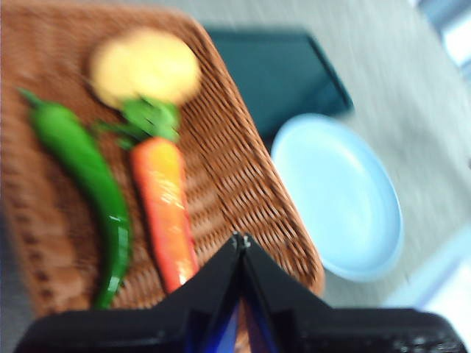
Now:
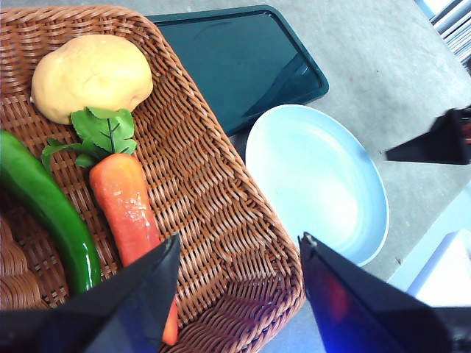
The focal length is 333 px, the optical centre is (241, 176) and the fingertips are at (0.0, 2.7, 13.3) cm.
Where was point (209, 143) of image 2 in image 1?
[242, 140]
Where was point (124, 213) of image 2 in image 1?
[159, 193]
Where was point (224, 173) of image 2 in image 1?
[253, 170]
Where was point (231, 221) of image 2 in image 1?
[254, 216]
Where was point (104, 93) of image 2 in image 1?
[155, 84]
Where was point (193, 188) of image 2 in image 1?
[221, 182]
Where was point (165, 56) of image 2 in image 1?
[212, 59]
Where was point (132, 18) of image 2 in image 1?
[186, 22]
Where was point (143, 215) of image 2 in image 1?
[176, 198]
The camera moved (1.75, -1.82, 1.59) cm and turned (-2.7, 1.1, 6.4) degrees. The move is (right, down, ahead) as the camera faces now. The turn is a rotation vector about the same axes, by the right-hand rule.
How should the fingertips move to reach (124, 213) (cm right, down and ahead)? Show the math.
Same point in image 1: (159, 193)
Lens distortion: small
Corrected for the turn = (159, 193) rotated by (2.7, -1.1, -6.4) degrees = (154, 187)
Disparity in x = 154 - 124 = 30 px
Pixels from centre = 154 - 241 = -87 px
Depth = (focal length * move right - pixels from centre * move ahead) / disparity = (333 * 1.75 - (-87) * 1.59) / 30 = (582.75 - (-138.33)) / 30 = 721.08 / 30 = 24.0 cm
Right of the camera = (x - centre x) * depth / focal length = (124 - 241) * 24.0 / 333 = -8.4 cm
Down from the camera = (y - centre y) * depth / focal length = (213 - 176) * 24.0 / 333 = 2.7 cm
From the fingertips = (right, down, depth) - fingertips = (-8.4, 2.7, 24.0) - (0.0, 2.7, 13.3) = (-8.4, 0.0, 10.7) cm
Between the fingers? no
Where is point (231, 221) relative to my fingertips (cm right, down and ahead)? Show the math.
Same point in image 1: (254, 216)
Lens distortion: small
Corrected for the turn = (254, 216) rotated by (2.7, -1.1, -6.4) degrees = (251, 199)
Disparity in y = 199 - 221 = -22 px
Pixels from centre = 199 - 176 = 23 px
Depth = (focal length * move down - pixels from centre * move ahead) / disparity = (333 * (-1.82) - 23 * 1.59) / (-22) = (-606.06 - 36.57) / (-22) = -642.63 / (-22) = 29.2 cm
Right of the camera = (x - centre x) * depth / focal length = (231 - 241) * 29.2 / 333 = -0.9 cm
Down from the camera = (y - centre y) * depth / focal length = (221 - 176) * 29.2 / 333 = 3.9 cm
From the fingertips = (right, down, depth) - fingertips = (-0.9, 3.9, 29.2) - (0.0, 2.7, 13.3) = (-0.9, 1.2, 15.9) cm
Between the fingers? no
